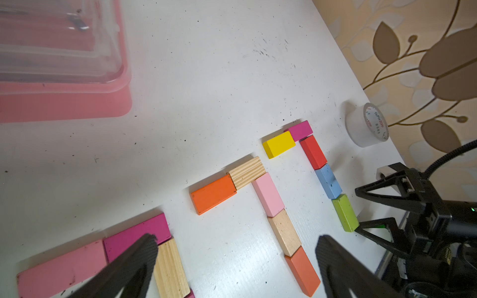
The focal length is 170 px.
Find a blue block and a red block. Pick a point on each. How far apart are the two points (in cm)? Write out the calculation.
Blue block: pixel (325, 174), depth ≈ 32.9 cm
Red block: pixel (315, 155), depth ≈ 33.1 cm
Offset in the image plane ≈ 3.9 cm
Depth offset = 33.1 − 32.9 = 0.2 cm
Total distance = √(offset in the image plane² + depth offset²) = √(3.9² + 0.2²) = 3.9 cm
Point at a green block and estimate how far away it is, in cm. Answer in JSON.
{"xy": [350, 222], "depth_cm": 31.9}
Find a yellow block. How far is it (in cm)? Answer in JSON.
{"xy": [275, 146], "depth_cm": 29.4}
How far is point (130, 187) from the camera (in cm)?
20.4
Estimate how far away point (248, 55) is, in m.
0.35
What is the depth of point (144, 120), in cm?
23.2
